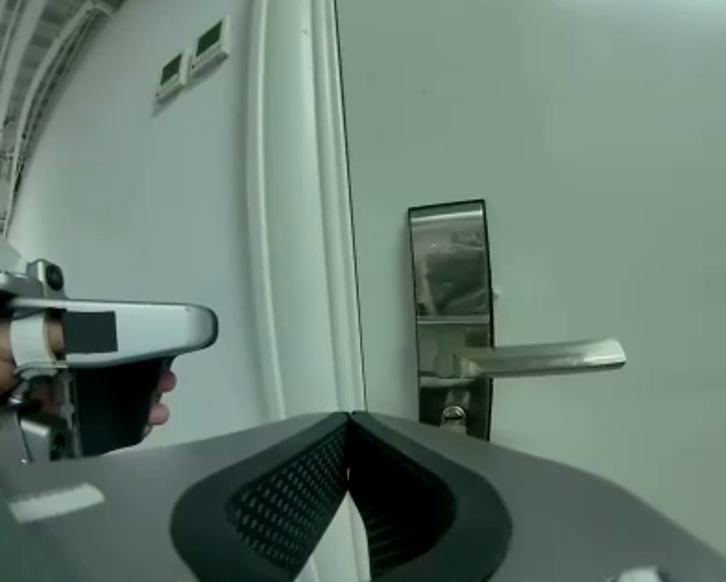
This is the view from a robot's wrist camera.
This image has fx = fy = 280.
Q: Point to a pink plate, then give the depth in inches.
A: Not in frame.
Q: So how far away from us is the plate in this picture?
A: Approximately 9.2 inches.
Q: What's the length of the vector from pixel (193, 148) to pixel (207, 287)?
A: Approximately 8.6 inches.
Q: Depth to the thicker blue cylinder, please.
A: Not in view.
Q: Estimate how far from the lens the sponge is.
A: Not in this picture.
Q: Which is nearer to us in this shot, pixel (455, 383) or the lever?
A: The lever.
